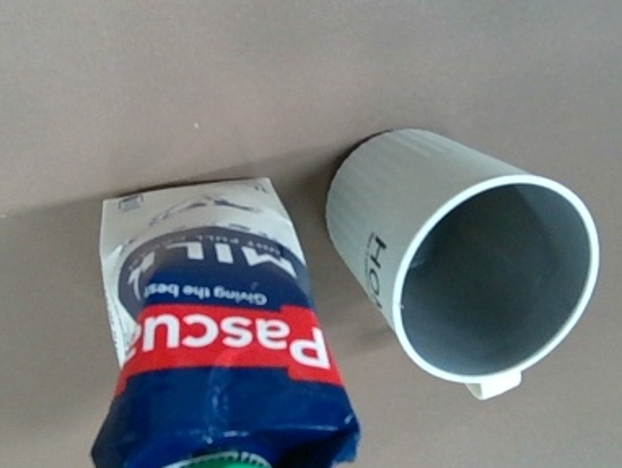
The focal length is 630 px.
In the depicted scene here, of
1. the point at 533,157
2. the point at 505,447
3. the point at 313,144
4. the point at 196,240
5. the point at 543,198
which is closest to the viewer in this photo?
the point at 196,240

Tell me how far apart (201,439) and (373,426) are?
0.27 meters

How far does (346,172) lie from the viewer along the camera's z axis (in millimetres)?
292

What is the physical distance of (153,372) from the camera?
119 mm

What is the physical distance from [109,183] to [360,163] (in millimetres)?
112

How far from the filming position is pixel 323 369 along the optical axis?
0.415 feet

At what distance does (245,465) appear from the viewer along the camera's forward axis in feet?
0.35

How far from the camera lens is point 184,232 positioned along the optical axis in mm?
176

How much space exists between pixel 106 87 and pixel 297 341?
0.581 ft

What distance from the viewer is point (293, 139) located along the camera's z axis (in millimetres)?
292

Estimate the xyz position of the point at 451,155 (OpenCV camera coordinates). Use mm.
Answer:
(56, -31, 254)

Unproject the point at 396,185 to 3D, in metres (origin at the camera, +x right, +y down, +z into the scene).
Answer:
(0.033, -0.019, 0.248)

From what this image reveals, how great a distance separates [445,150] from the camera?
26.0 cm

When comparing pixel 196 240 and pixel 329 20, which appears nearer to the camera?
pixel 196 240

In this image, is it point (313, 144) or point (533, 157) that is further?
point (533, 157)

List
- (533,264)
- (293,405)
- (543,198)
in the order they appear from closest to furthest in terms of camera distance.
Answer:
1. (293,405)
2. (543,198)
3. (533,264)

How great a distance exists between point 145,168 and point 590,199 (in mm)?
233

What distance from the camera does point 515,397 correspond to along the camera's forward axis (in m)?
0.38

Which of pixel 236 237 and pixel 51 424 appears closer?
pixel 236 237

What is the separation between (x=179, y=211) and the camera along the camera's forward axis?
211 mm

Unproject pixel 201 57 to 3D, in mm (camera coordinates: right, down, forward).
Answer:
(-47, -75, 269)

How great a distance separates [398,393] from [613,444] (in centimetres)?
16.8

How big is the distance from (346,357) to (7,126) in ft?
0.66
